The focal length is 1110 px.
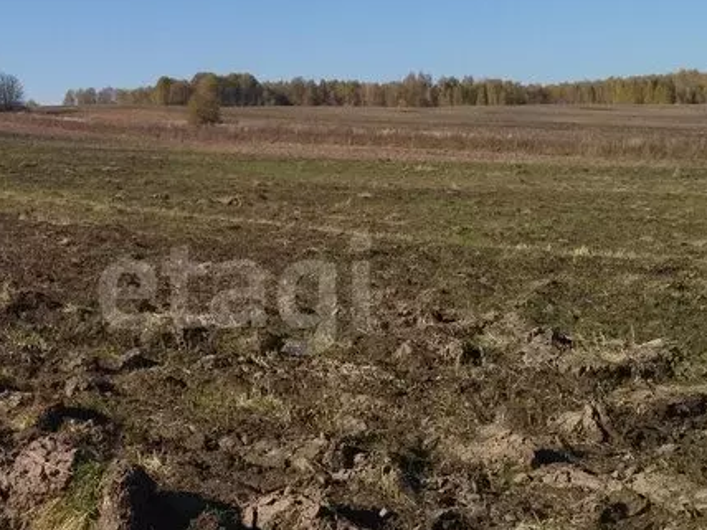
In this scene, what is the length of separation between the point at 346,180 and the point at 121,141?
89.1ft

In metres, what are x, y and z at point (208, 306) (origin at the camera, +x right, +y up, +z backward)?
(-1.44, -0.41, -10.98)

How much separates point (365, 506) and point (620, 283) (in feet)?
25.8

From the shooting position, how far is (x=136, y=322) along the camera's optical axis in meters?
9.86

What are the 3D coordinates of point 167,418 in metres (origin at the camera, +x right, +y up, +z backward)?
(-1.18, -0.97, -6.95)

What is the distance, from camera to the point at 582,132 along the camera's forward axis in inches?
2257

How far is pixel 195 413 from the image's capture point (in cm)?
708

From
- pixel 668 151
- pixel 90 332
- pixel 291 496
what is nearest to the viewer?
pixel 291 496

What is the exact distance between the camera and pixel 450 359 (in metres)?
8.71

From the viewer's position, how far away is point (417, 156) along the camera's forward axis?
43.8 m

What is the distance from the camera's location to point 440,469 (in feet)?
20.5

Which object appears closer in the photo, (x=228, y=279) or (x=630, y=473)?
(x=630, y=473)

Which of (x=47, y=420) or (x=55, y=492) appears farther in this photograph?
(x=47, y=420)

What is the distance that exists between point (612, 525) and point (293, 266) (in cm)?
887

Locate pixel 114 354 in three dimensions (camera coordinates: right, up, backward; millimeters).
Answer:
(-1895, -709, -8676)

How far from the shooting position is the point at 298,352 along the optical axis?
349 inches

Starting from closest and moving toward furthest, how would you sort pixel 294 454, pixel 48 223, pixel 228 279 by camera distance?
1. pixel 294 454
2. pixel 228 279
3. pixel 48 223

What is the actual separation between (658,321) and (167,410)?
520 centimetres

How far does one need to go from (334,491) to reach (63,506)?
55.2 inches

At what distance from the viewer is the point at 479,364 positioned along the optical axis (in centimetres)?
867

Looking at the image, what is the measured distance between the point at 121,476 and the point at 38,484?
54 centimetres

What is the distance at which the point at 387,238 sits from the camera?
1722 centimetres

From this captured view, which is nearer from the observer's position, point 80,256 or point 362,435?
point 362,435
